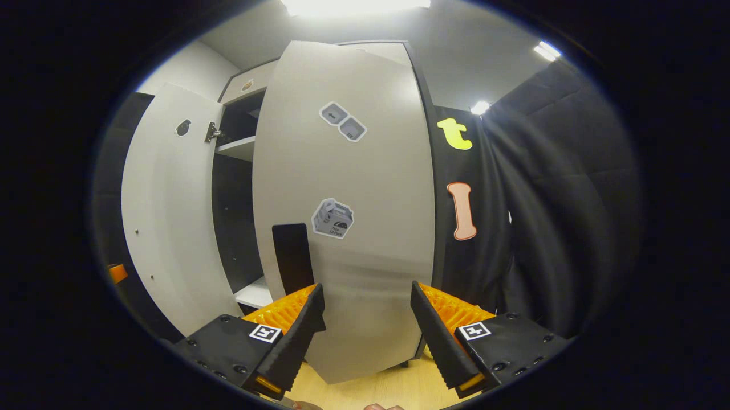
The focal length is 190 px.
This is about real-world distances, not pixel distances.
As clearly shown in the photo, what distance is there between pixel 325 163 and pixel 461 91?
1650 mm

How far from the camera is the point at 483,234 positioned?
2.632ft

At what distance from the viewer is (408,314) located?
0.277 m

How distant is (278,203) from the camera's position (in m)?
0.250

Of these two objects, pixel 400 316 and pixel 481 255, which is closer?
pixel 400 316

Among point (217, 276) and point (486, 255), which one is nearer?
point (217, 276)

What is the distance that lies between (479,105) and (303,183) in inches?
54.49

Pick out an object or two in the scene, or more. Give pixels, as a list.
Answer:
- dark handle (292,256)

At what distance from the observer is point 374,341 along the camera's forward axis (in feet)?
0.924

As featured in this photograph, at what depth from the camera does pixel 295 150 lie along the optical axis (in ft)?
0.808

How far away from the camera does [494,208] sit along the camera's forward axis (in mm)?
815

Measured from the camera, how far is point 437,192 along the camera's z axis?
0.860 ft

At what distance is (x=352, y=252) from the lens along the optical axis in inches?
10.18

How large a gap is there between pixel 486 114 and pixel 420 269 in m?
1.238

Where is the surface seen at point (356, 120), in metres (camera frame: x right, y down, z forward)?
(-0.014, -0.155, 0.247)

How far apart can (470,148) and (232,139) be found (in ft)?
3.690

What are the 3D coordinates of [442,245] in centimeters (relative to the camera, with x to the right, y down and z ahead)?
(12.8, 6.8, 27.5)

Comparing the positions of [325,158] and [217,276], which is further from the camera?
[217,276]
